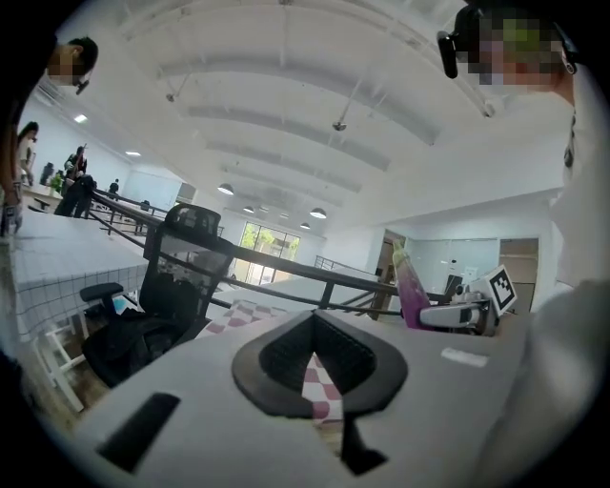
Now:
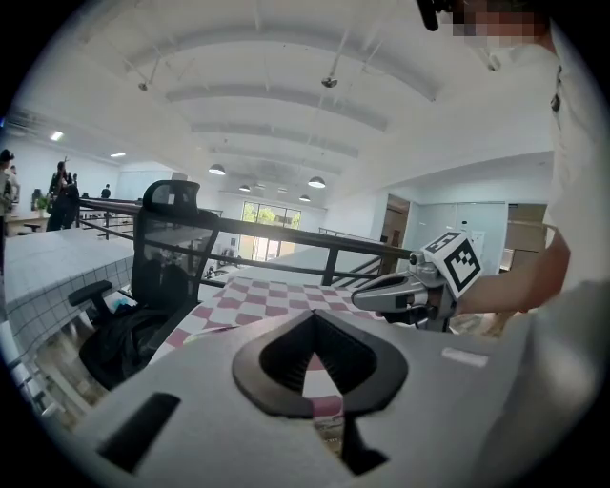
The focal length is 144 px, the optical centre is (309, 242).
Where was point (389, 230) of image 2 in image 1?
[384, 263]
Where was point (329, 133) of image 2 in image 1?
[334, 169]
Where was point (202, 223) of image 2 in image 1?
[217, 247]
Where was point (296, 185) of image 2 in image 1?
[298, 212]
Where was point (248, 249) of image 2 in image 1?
[243, 269]
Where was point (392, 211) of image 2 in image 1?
[388, 244]
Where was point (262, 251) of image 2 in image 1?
[257, 273]
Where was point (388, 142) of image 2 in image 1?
[388, 181]
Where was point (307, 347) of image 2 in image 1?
on the gripper
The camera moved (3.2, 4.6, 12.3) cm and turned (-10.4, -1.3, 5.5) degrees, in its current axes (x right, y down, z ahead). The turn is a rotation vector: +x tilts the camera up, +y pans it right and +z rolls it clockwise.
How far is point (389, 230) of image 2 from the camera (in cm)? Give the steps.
Match in image 1: (384, 263)
Lens distortion: small
Corrected for the turn = (384, 263) rotated by (10.4, 1.3, -5.5) degrees = (388, 229)
Disparity in x = 388 - 389 = -1 px, too small to triangulate
Estimated depth ≈ 421.2 cm
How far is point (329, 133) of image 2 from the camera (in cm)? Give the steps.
Match in image 1: (334, 169)
Lens distortion: too large to triangulate
Estimated depth ≈ 328.4 cm
